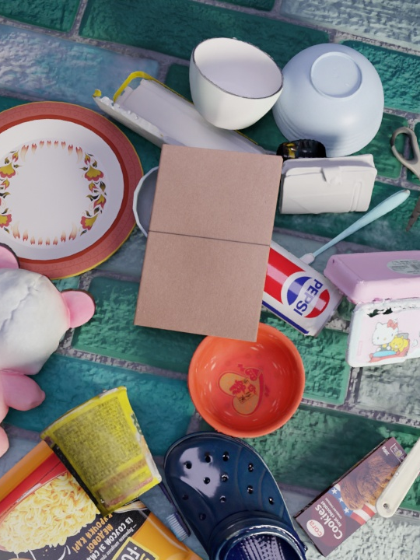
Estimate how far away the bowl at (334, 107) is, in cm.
90.5
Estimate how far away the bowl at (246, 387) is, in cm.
81.0
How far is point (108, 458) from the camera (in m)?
0.689
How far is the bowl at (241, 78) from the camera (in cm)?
88.1
